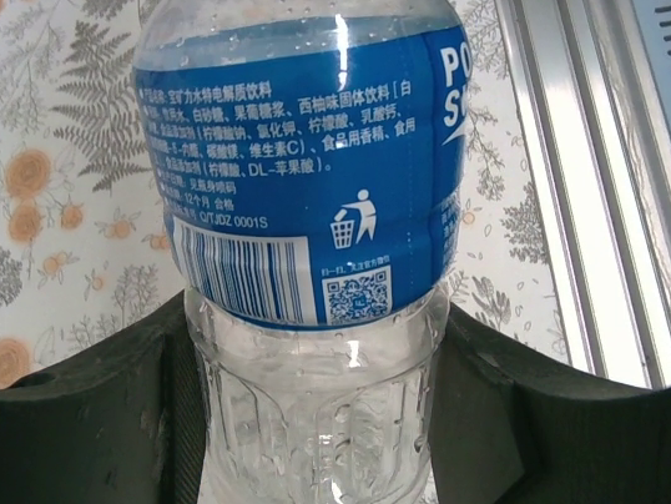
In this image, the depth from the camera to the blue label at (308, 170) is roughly 7.1 cm.
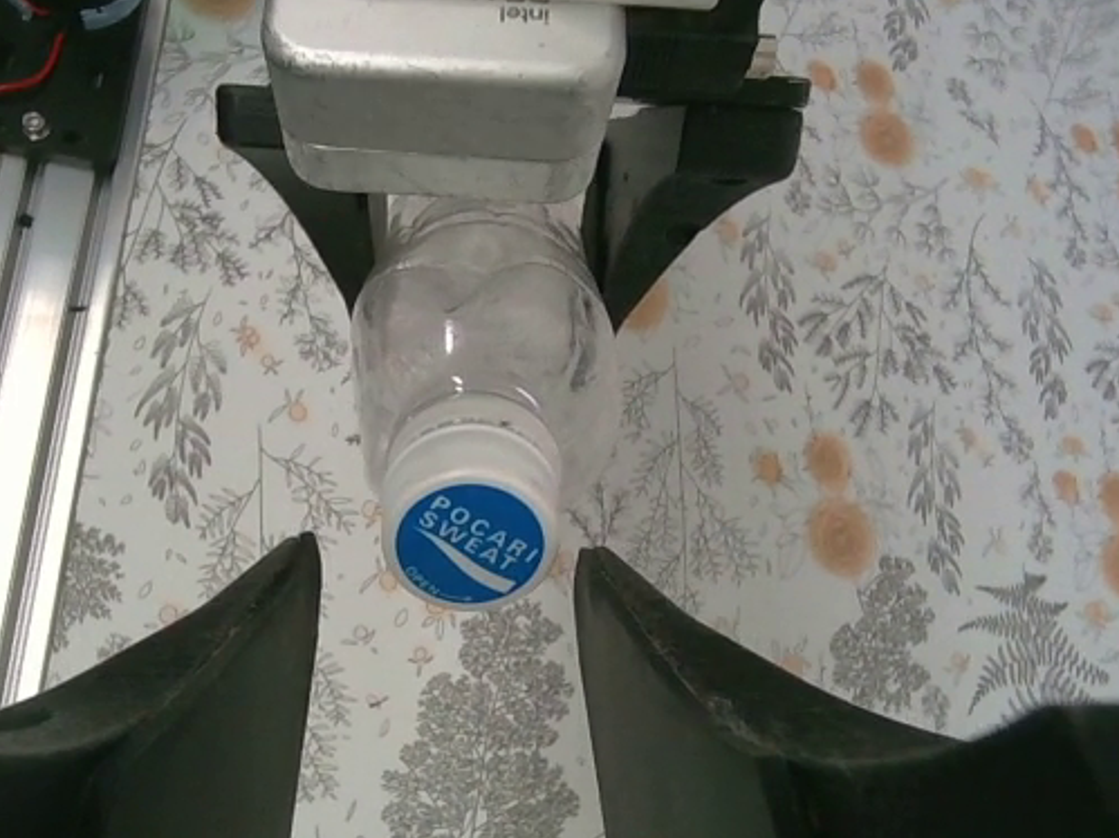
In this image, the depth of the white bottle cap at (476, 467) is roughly 14.5 cm.
